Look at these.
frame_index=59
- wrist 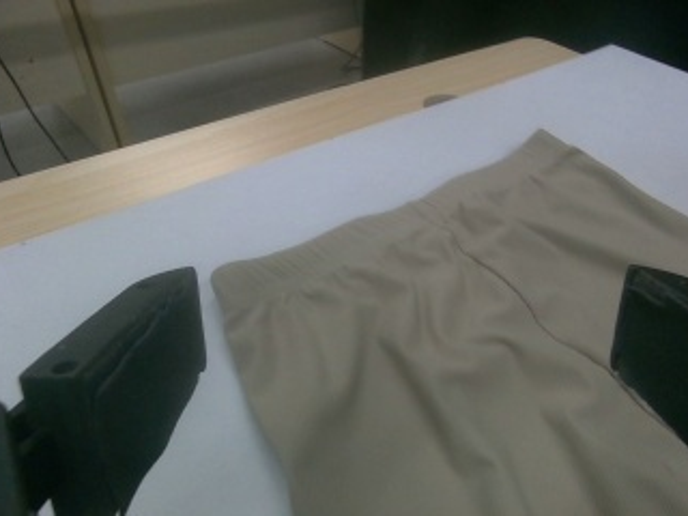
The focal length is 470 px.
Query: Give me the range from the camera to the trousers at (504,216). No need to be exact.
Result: 278 mm
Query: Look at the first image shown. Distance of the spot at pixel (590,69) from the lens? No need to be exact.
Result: 469 mm
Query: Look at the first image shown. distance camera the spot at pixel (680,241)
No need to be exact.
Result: 281 mm
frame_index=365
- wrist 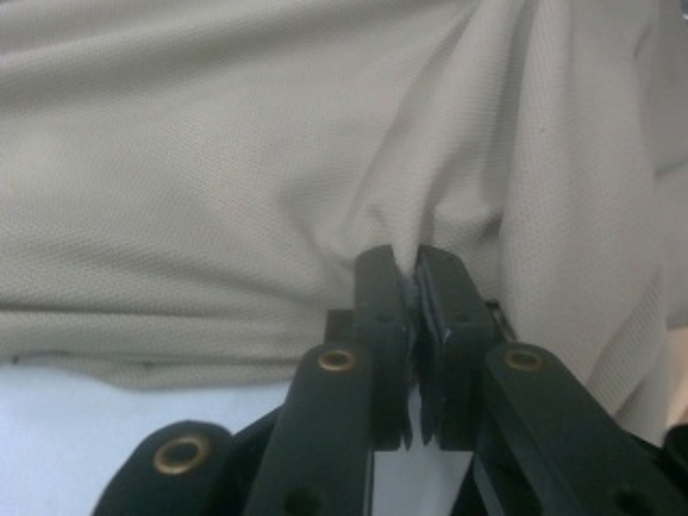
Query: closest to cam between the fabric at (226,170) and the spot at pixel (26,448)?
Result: the spot at pixel (26,448)
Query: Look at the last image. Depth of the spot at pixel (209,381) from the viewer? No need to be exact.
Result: 100 mm
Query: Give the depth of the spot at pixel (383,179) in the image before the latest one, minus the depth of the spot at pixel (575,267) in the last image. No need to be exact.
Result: 214 mm
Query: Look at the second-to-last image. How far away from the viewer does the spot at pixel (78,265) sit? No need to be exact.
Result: 244 mm
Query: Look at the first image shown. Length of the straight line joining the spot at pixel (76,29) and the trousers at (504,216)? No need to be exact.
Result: 1296 mm
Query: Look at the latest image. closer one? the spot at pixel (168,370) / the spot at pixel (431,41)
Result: the spot at pixel (168,370)
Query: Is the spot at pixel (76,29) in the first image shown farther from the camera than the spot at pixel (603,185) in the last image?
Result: yep
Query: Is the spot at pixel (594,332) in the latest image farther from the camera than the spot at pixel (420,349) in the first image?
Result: nope
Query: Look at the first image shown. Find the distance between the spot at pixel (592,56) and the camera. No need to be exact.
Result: 496 mm
